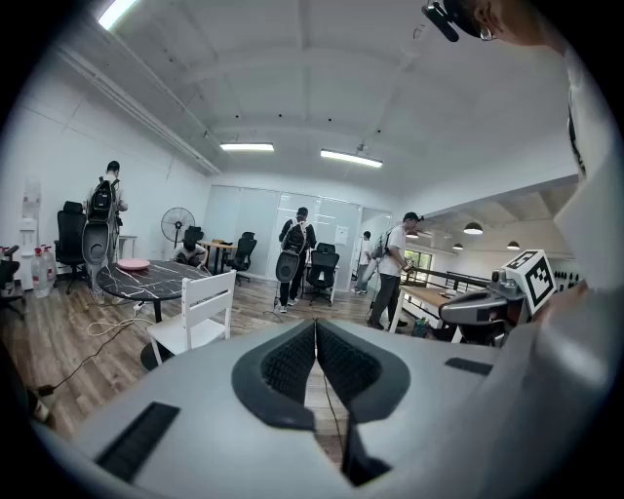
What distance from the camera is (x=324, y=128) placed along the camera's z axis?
8.261ft

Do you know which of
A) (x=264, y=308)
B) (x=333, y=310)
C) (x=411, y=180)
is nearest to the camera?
(x=264, y=308)

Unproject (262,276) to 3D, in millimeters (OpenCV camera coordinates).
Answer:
(-1288, 718, 3628)

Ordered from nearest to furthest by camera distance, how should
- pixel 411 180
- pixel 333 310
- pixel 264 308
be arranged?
pixel 264 308 → pixel 333 310 → pixel 411 180

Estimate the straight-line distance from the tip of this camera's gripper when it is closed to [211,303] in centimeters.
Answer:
78.2

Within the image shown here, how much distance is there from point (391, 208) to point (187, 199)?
534.5cm

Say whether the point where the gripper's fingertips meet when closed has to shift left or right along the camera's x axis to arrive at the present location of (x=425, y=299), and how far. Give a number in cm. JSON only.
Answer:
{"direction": "right", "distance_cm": 106.6}

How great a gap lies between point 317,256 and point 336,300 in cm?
110.3

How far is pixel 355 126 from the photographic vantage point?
245.8 cm

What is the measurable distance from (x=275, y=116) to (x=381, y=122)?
2.177 m

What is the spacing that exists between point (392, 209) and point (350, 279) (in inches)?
88.12

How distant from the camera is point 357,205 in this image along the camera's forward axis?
12.019 feet

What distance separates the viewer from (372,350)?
2.36 inches

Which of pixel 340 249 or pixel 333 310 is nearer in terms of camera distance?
pixel 333 310

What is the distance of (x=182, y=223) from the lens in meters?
2.637

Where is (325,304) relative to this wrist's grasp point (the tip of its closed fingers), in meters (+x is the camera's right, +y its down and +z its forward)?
(0.221, 1.004, 2.544)

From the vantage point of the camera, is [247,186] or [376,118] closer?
[376,118]

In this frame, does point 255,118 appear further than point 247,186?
No

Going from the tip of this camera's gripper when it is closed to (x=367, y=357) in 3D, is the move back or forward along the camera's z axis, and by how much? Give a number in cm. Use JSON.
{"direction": "back", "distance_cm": 5.2}

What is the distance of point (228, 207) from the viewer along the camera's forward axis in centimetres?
356.3

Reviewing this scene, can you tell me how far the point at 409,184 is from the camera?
3.309 metres

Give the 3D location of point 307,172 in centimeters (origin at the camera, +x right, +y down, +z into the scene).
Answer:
(-14.0, -198.1, 360.0)

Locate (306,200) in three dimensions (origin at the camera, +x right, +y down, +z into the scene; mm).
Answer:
(-160, -1227, 3627)

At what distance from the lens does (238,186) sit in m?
3.559

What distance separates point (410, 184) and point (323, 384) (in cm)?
435.7

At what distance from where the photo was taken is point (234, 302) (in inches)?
80.08

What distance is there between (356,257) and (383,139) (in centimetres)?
287.6
